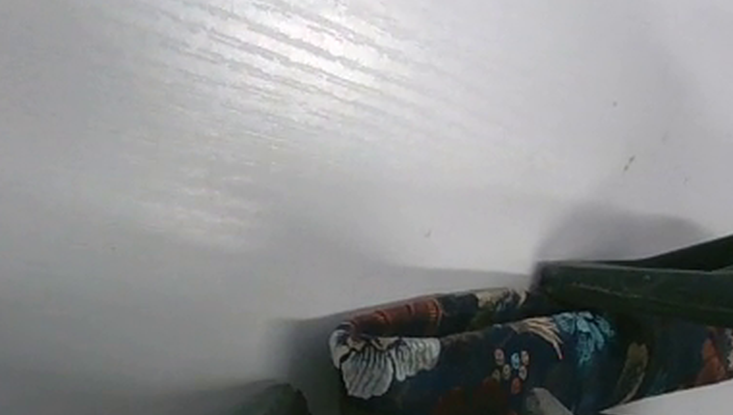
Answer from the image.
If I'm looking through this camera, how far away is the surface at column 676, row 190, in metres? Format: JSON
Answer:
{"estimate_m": 0.243}
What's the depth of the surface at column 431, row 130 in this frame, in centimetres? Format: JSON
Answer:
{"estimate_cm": 16.5}
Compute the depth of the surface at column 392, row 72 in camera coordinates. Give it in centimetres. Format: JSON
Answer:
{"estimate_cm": 15.5}
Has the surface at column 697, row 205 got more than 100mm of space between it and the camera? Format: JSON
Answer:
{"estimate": true}
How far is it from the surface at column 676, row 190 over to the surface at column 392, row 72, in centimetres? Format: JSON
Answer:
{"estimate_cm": 12.6}
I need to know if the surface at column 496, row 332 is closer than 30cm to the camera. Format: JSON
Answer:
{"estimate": true}
